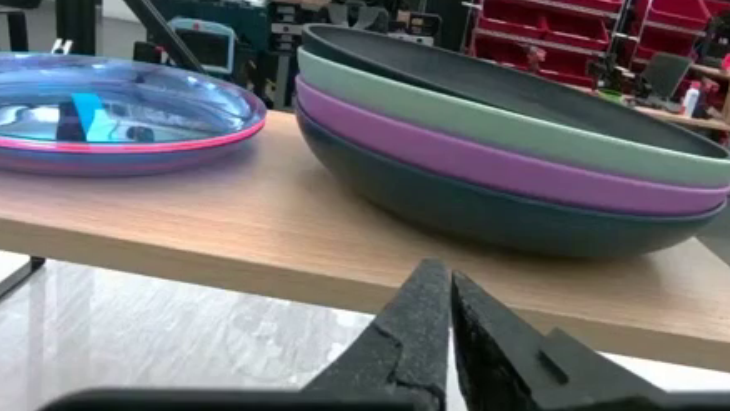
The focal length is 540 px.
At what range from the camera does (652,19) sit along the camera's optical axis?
11.907 ft

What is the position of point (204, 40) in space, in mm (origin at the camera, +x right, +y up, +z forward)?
(-734, 757, 2479)

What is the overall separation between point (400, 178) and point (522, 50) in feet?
12.795

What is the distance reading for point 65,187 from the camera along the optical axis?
18.7cm

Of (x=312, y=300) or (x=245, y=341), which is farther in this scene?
(x=245, y=341)

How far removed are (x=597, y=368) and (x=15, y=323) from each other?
371 mm

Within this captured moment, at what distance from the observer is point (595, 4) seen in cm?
364.3

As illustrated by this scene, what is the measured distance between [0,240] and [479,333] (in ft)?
0.503

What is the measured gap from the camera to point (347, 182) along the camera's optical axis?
0.199 m

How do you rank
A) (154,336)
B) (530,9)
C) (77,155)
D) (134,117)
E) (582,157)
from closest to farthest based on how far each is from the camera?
1. (582,157)
2. (77,155)
3. (134,117)
4. (154,336)
5. (530,9)

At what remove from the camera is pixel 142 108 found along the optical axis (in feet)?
0.901

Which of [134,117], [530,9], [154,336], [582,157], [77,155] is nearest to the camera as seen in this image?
[582,157]

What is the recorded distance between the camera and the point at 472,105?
0.499 ft

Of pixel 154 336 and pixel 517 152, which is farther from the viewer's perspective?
pixel 154 336

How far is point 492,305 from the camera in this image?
0.083m

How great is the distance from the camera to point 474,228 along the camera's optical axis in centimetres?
17.5

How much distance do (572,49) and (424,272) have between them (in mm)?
3884

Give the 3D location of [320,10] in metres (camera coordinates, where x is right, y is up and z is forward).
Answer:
(-0.044, 0.199, 0.547)

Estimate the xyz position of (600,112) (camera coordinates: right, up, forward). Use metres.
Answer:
(0.132, 0.052, 0.293)

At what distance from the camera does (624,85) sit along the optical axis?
10.586 ft

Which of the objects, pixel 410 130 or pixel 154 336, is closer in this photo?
pixel 410 130

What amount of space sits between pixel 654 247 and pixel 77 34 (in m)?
0.718

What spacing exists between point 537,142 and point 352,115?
6.0 centimetres
